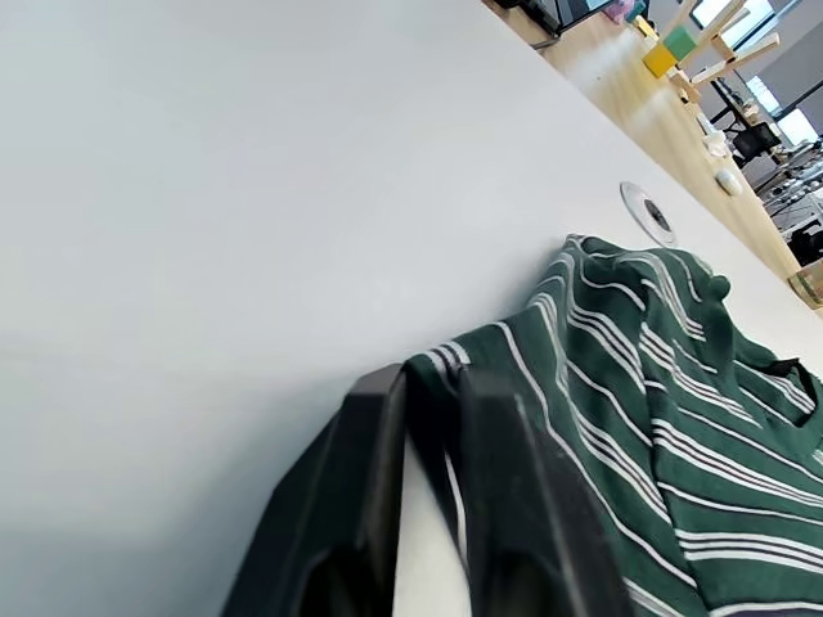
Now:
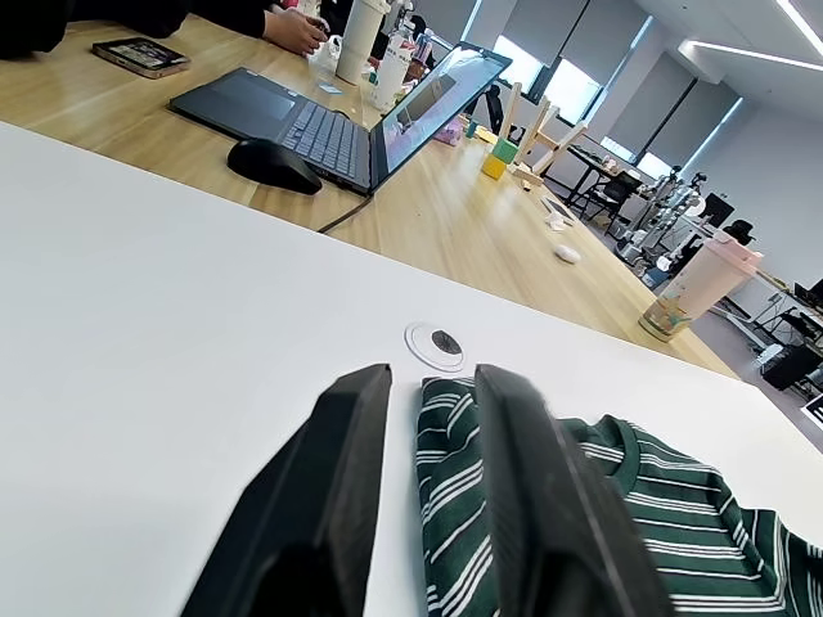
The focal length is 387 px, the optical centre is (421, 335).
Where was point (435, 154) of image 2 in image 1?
[603, 26]
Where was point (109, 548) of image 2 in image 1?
[398, 283]
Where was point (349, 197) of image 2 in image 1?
[536, 28]
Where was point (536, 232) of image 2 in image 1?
[696, 148]
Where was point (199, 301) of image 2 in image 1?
[431, 68]
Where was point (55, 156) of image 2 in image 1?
out of view
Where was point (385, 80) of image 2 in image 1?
out of view
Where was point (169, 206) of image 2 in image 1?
out of view
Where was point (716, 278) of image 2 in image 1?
out of view
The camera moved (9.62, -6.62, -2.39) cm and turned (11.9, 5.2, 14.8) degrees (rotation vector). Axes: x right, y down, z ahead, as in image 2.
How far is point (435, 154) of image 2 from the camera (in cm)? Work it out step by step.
Match in image 1: (603, 26)
Lens distortion: small
Corrected for the turn = (603, 26) rotated by (-11.9, -5.2, -14.8) degrees = (480, 121)
Disparity in x = 480 − 435 = 45 px
Pixels from centre = 480 − 421 = 59 px
Depth = (focal length × move right − pixels from centre × move ahead) / disparity = (387 × 9.62 − 59 × (-2.39)) / 45 = (3722.94 − (-141.01)) / 45 = 3863.95 / 45 = 85.9 cm
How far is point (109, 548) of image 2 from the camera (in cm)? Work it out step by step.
Match in image 1: (398, 283)
Lens distortion: small
Corrected for the turn = (398, 283) rotated by (-11.9, -5.2, -14.8) degrees = (361, 375)
Disparity in x = 361 − 109 = 252 px
Pixels from centre = 361 − 421 = -60 px
Depth = (focal length × move right − pixels from centre × move ahead) / disparity = (387 × 9.62 − (-60) × (-2.39)) / 252 = (3722.94 − 143.4) / 252 = 3579.54 / 252 = 14.2 cm
